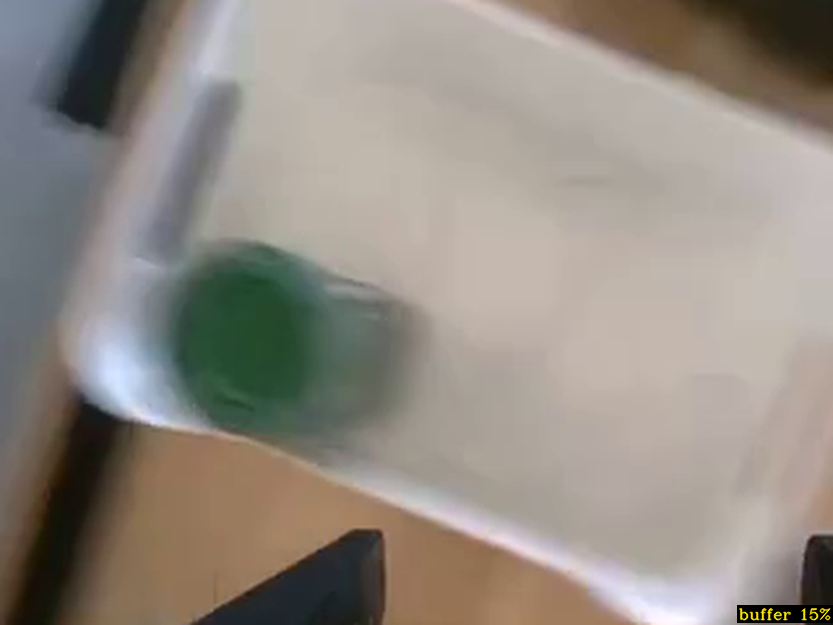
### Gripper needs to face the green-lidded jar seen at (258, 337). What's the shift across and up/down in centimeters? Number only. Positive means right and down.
-6.8, -0.8

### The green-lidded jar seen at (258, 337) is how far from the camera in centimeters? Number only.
19.2

